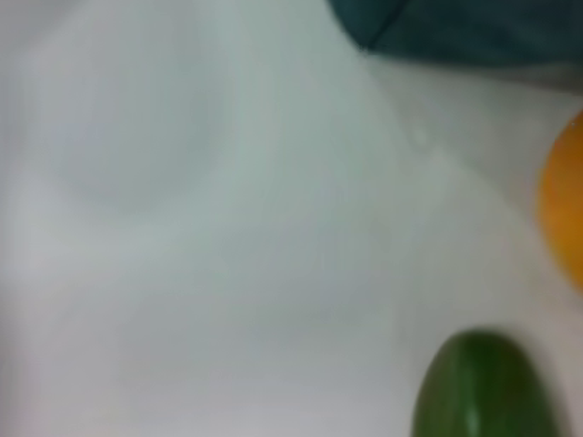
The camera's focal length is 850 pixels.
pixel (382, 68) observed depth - 282 millimeters
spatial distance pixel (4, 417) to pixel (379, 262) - 129 millimeters
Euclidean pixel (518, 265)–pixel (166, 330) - 113 millimeters
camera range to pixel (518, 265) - 267 millimeters
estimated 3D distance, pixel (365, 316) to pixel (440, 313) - 23 millimeters
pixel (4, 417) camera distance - 278 millimeters
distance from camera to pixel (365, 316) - 270 millimeters
